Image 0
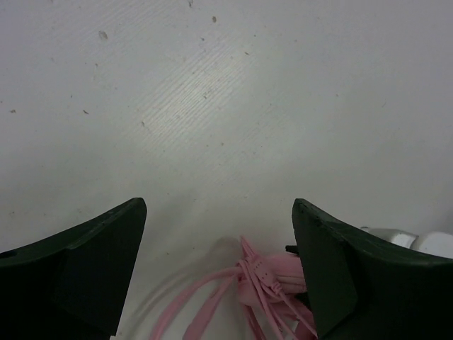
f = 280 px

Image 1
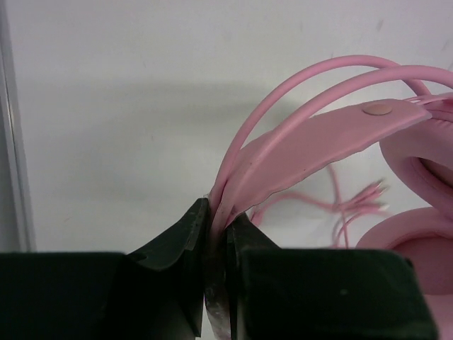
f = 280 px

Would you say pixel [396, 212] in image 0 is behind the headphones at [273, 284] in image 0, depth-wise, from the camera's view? Yes.
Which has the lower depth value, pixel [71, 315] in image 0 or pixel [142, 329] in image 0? Pixel [71, 315] in image 0.
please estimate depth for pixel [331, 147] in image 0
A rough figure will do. Around 0.35 metres.
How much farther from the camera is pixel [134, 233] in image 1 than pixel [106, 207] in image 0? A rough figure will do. 0.15 metres.
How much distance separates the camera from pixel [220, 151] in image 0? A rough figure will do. Around 0.29 metres.
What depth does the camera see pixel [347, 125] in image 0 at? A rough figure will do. Around 0.35 metres.
